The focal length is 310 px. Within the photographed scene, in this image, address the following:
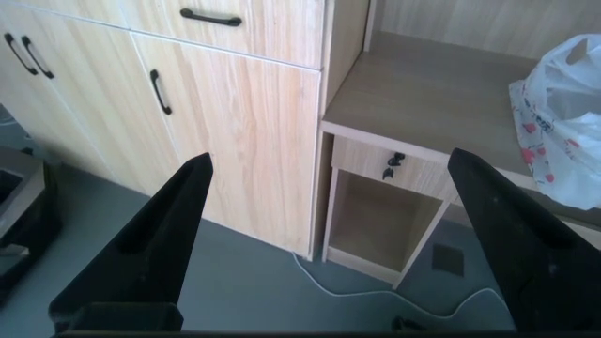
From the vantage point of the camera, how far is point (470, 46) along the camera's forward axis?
804 mm

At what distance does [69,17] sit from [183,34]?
31.1cm

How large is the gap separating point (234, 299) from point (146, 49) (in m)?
0.806

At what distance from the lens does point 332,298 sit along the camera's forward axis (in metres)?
1.053

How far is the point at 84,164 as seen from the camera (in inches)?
50.31

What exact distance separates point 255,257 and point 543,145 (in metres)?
0.914

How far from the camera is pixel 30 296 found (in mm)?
1085

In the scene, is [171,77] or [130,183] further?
[130,183]

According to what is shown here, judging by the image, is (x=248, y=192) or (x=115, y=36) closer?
(x=115, y=36)

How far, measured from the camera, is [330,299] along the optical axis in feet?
3.449

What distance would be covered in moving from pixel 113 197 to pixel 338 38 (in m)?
1.205

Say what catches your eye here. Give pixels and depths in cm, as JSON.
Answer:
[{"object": "cabinet doors", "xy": [235, 122], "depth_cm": 72.1}]

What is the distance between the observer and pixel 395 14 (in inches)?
32.31

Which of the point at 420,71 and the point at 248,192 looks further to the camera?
the point at 248,192

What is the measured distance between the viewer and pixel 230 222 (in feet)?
3.622

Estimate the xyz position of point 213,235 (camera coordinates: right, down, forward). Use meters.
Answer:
(-0.338, 0.220, 1.199)

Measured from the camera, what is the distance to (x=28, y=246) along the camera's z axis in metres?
1.180

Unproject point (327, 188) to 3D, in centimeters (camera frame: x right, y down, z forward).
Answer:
(7.4, 2.8, 87.1)
